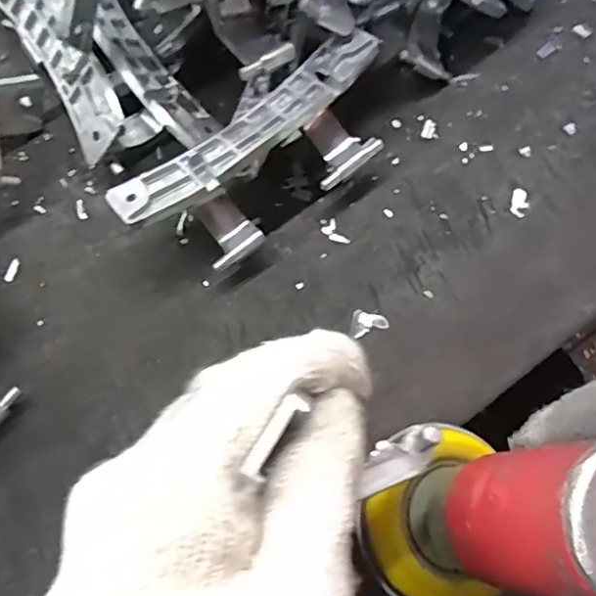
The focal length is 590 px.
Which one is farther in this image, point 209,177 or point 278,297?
point 278,297

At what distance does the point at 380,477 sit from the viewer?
0.560 ft

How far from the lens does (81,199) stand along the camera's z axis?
327mm

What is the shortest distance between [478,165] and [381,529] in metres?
0.219

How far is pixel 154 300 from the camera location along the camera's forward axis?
309mm

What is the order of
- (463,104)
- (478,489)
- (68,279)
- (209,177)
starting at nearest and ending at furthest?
1. (478,489)
2. (209,177)
3. (68,279)
4. (463,104)

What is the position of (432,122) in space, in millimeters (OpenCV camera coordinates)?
(77, -100, 351)

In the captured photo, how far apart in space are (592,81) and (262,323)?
0.812 feet

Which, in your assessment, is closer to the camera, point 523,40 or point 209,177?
point 209,177

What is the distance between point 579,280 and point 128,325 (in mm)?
241

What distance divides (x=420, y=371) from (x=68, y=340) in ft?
0.595

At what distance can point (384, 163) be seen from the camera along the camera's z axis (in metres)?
0.343

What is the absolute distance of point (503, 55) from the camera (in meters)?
0.371

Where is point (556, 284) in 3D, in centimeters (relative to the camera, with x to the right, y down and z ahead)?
(13.9, -0.7, 32.4)

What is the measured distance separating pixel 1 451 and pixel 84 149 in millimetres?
161

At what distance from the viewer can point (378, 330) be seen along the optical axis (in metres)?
0.309

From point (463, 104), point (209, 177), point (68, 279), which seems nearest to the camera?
point (209, 177)

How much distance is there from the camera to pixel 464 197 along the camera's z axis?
0.338 meters

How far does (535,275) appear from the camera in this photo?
325 mm

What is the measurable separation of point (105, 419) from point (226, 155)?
5.62 inches

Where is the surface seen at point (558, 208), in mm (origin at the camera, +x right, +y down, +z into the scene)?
(145, -49, 338)

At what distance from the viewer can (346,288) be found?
317mm

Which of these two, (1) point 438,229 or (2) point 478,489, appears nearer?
(2) point 478,489
